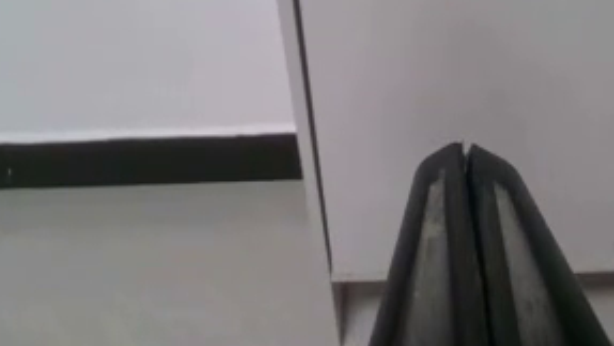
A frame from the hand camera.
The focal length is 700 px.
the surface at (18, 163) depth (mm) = 832
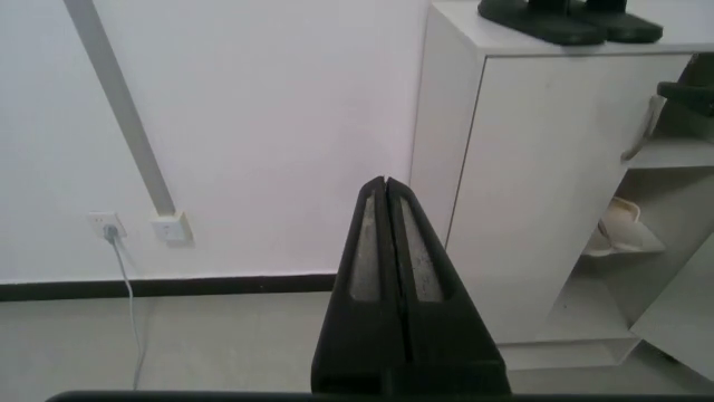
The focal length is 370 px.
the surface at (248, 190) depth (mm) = 805
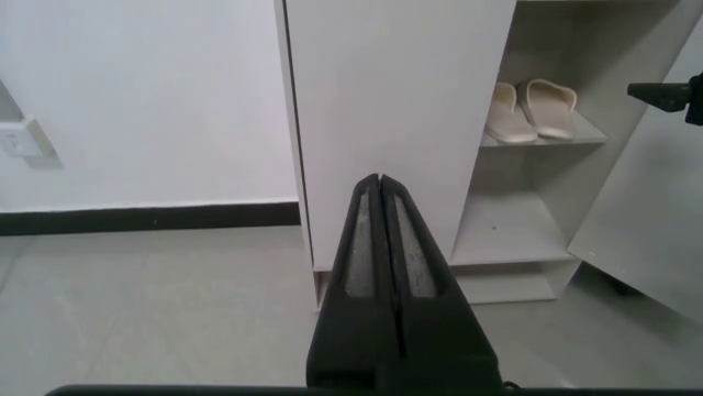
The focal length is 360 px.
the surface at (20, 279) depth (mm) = 754
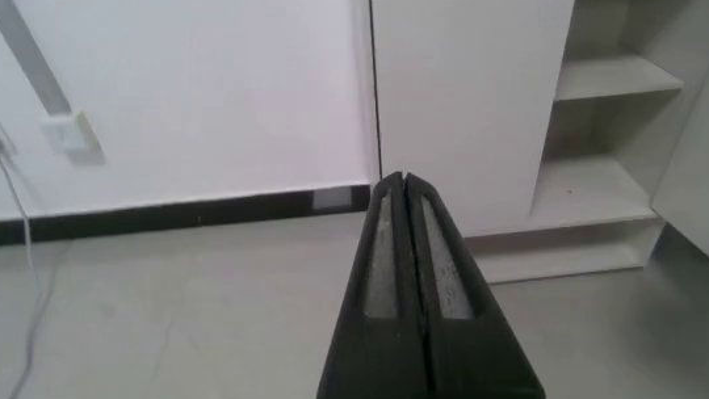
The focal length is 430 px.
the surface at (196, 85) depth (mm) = 787
